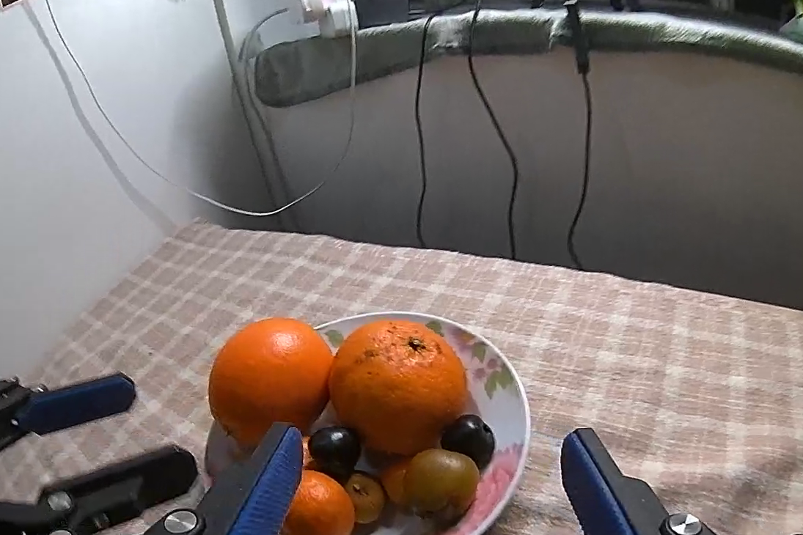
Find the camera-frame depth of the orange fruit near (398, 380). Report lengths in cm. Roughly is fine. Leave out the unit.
21
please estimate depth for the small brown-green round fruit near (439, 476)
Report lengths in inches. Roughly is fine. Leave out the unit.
7
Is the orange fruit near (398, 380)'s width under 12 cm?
yes
